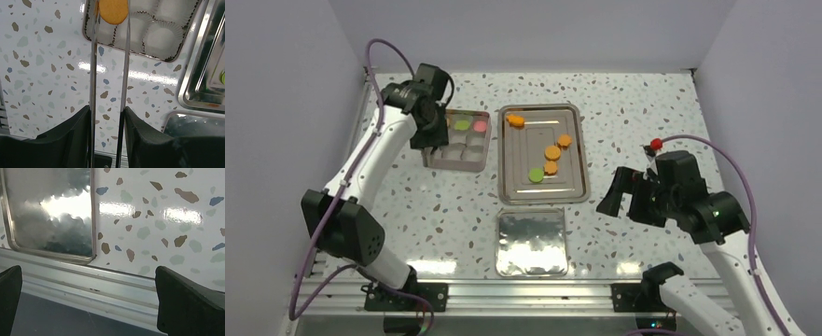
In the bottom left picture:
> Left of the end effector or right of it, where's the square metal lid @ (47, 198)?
Left, I think.
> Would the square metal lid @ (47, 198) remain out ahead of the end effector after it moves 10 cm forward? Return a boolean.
true
